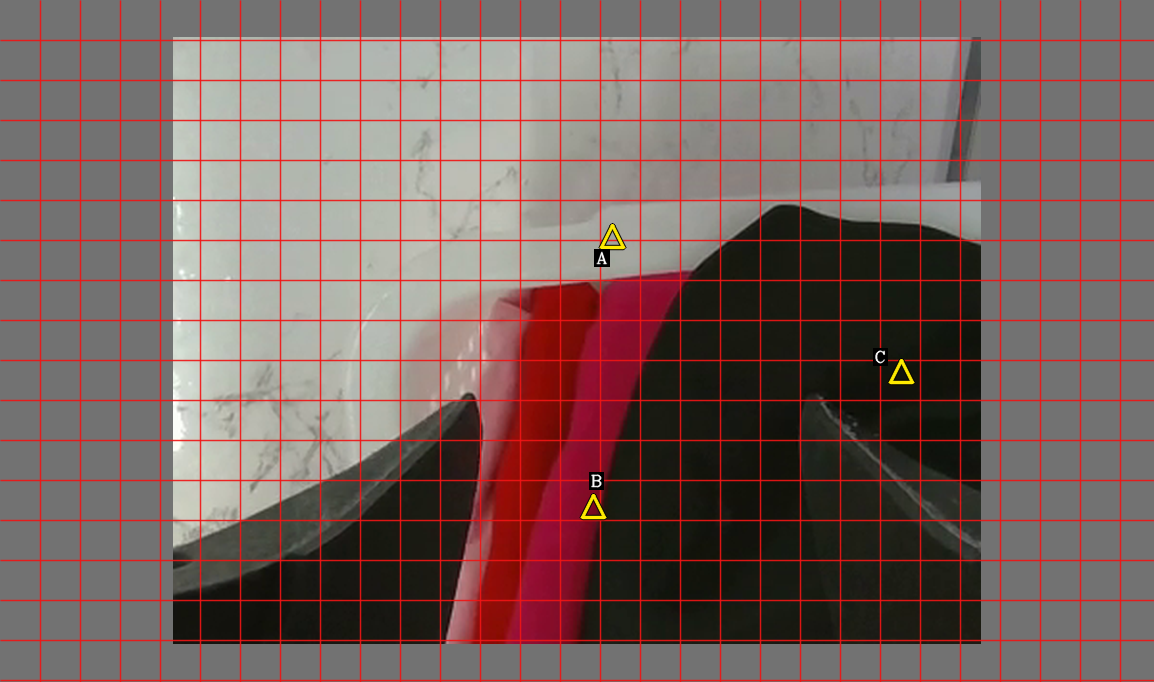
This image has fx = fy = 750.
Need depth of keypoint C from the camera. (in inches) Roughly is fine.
~8 in
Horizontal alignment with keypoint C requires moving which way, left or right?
right
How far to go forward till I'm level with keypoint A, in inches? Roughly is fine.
~2 in
